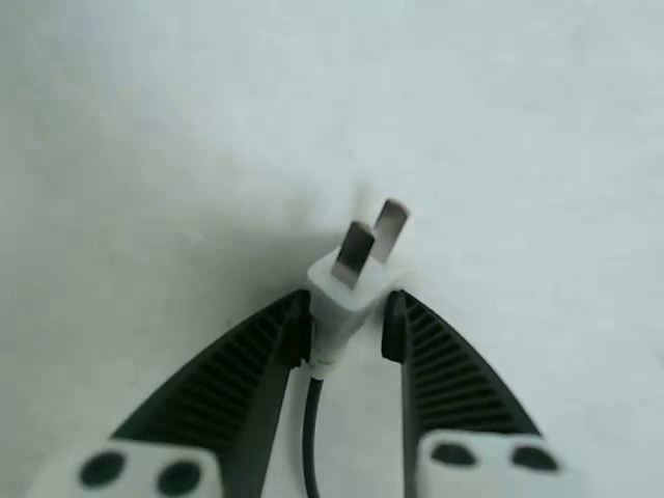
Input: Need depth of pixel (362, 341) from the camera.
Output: 149 mm
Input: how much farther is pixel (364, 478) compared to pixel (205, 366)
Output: 76 mm
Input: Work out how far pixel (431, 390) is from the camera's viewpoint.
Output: 92 mm
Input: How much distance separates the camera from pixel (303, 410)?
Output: 157 mm
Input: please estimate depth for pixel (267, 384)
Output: 99 mm
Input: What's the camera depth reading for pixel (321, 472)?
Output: 171 mm
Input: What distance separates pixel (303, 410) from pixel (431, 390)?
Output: 76 mm
